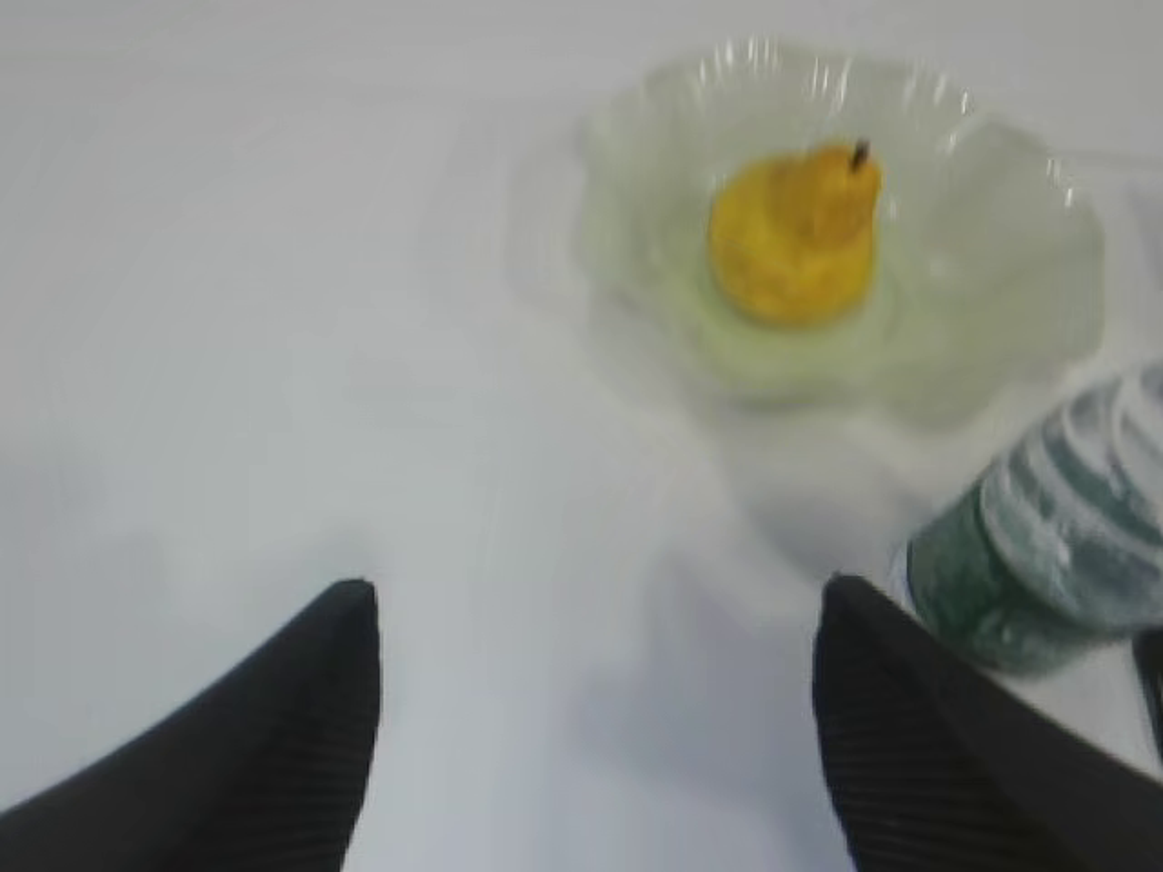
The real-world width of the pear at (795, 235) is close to 6.5 centimetres.
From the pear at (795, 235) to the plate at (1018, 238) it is 11.4 centimetres.
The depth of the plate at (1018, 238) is 38.7 centimetres.
